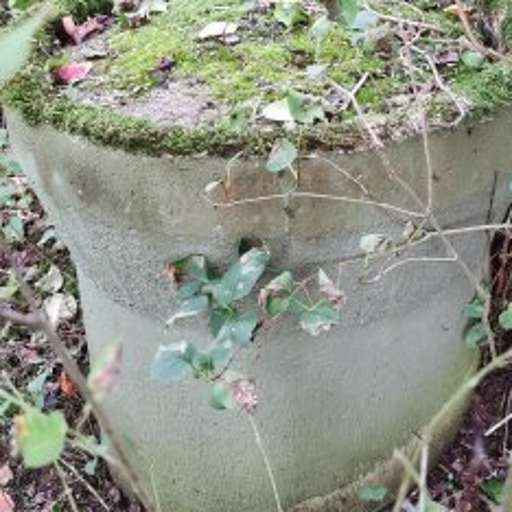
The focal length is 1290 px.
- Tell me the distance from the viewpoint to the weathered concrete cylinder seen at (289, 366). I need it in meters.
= 1.181
